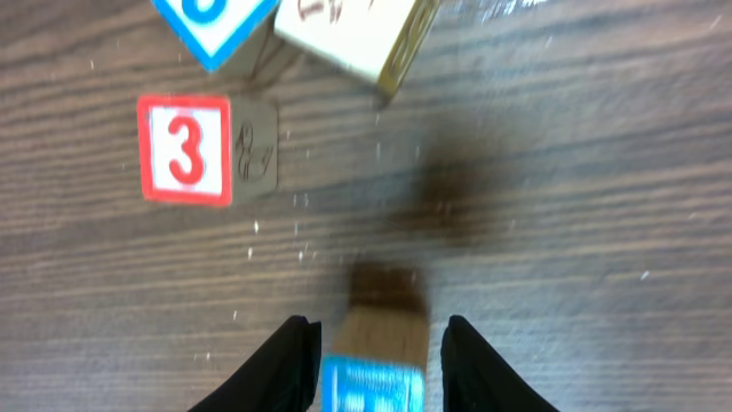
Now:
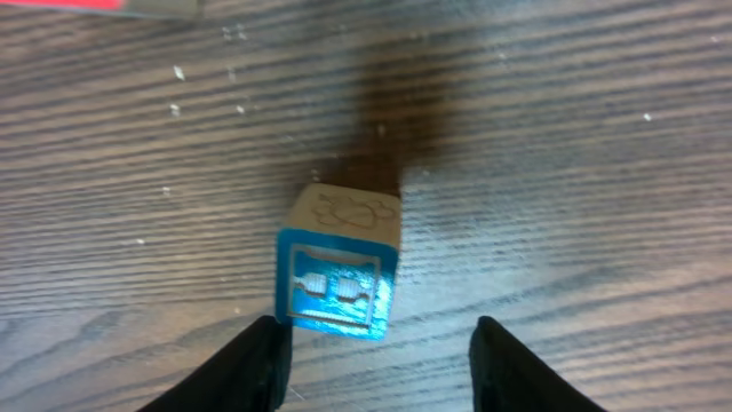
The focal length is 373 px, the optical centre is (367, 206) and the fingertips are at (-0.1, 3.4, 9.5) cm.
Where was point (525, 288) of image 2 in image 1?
out of view
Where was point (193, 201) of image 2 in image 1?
[255, 325]
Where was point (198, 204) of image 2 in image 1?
[259, 327]
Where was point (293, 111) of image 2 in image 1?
[342, 259]
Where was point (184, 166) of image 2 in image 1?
[252, 296]
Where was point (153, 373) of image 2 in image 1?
out of view
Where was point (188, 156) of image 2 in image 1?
[256, 288]
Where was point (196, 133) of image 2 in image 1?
[264, 271]
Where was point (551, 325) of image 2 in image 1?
out of view
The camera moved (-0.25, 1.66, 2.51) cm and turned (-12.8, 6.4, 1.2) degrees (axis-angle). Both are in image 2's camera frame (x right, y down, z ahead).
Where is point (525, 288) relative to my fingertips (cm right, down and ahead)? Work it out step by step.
Match in image 1: out of view, so can't triangulate
Estimated depth ≈ 12.3 cm
Right of the camera = (x - centre x) × depth / focal length = (525 - 367) × 12.3 / 373 = 5.2 cm
Down from the camera = (y - centre y) × depth / focal length = (288 - 206) × 12.3 / 373 = 2.7 cm
From the fingertips = (right, down, depth) - fingertips = (5.2, 2.7, 12.3) - (-0.1, 3.4, 9.5) = (5.3, -0.7, 2.8) cm
If I closed now, would that point be between the fingertips? no
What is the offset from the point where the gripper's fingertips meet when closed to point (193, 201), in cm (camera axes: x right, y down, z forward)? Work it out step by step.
Match in image 1: (255, 325)
Lens distortion: small
With the camera's turn undone = (255, 325) rotated by (12.8, -6.4, -1.2) degrees = (216, 243)
Parallax in y = 243 - 201 = 42 px
Pixels from centre = 243 - 206 = 37 px
Depth = (focal length × move down - pixels from centre × move ahead) / parallax = (373 × 1.66 - 37 × 2.51) / 42 = (619.18 - 92.87) / 42 = 526.31 / 42 = 12.5 cm
Right of the camera = (x - centre x) × depth / focal length = (193 - 367) × 12.5 / 373 = -5.8 cm
Down from the camera = (y - centre y) × depth / focal length = (201 - 206) × 12.5 / 373 = -0.2 cm
From the fingertips = (right, down, depth) - fingertips = (-5.8, -0.2, 12.5) - (-0.1, 3.4, 9.5) = (-5.7, -3.6, 3.0) cm
If I closed now, would that point be between the fingertips? no
